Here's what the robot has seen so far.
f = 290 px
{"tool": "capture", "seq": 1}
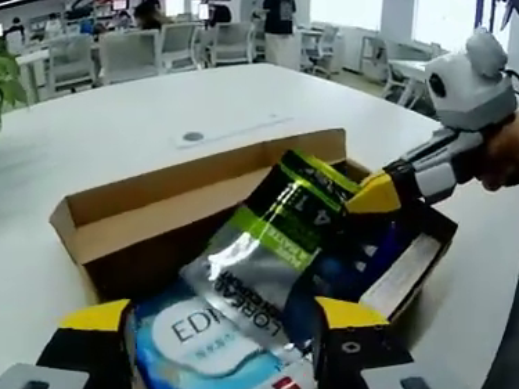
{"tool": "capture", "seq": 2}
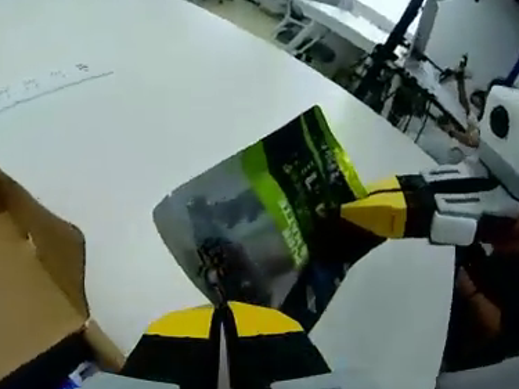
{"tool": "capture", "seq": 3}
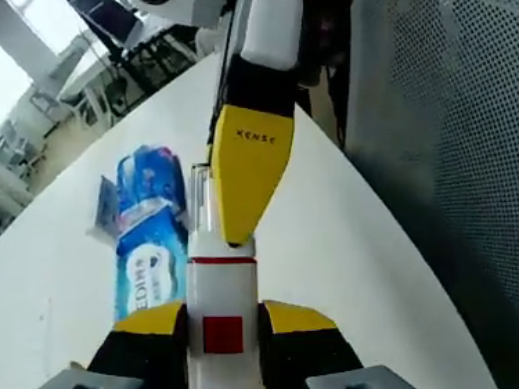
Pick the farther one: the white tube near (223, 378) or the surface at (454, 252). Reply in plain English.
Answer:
The surface at (454, 252) sits farther back.
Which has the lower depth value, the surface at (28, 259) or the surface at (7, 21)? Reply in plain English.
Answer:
Going with the surface at (28, 259).
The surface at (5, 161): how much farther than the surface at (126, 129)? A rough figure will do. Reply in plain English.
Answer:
The surface at (5, 161) is 2487 millimetres farther back.
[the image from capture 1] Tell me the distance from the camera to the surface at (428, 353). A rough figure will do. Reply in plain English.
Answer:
The depth is 216 millimetres.
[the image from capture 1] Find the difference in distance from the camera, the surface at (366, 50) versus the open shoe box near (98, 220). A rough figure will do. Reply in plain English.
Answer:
4296 millimetres, approximately.
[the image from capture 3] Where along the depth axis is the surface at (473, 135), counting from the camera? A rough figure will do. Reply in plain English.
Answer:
Estimated at 176 millimetres.
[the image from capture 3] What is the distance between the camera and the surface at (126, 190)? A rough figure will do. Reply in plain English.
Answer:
Estimated at 389 millimetres.
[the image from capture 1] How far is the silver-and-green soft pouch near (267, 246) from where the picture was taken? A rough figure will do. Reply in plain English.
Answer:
226 millimetres from the camera.
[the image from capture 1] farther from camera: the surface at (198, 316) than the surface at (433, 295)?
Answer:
no
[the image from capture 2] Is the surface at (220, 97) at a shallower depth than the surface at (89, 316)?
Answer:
no
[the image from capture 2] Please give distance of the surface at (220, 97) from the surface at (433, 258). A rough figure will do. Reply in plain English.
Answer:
Just about 386 millimetres.
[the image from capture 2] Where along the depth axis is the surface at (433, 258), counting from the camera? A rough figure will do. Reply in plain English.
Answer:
It's roughly 359 millimetres from the lens.
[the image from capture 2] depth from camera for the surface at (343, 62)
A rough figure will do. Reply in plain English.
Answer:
Its depth is about 2285 millimetres.
